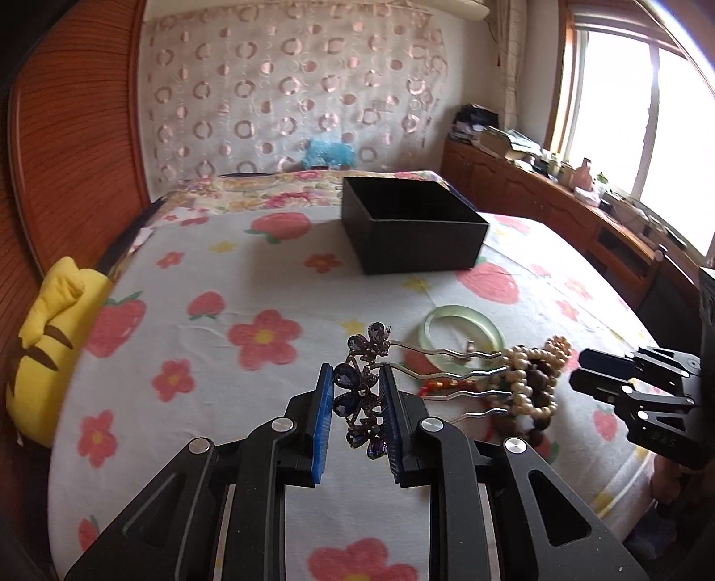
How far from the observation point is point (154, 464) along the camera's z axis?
108 mm

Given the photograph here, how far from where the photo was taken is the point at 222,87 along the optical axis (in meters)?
1.300

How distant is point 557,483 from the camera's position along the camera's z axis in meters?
0.045

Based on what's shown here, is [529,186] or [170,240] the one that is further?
[529,186]

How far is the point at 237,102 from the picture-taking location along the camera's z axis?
4.657 ft

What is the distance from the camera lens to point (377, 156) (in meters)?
1.945

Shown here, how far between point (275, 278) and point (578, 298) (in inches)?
14.23

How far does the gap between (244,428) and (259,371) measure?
0.137ft

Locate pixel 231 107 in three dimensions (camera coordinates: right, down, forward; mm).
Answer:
(-890, -1391, 1432)

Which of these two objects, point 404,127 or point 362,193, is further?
point 404,127

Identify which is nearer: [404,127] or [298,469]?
[298,469]

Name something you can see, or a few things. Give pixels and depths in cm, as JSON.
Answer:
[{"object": "black box", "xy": [414, 235], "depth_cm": 23.5}, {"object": "jewelled hair comb", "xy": [364, 389], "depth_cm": 11.5}]

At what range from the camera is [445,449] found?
2.51 inches

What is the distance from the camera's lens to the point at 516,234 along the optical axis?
377 mm

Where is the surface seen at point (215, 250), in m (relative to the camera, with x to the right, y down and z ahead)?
(-0.156, -0.059, 0.271)

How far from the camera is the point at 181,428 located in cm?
13.1

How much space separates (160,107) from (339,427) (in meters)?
2.323

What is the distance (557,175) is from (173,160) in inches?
108.06
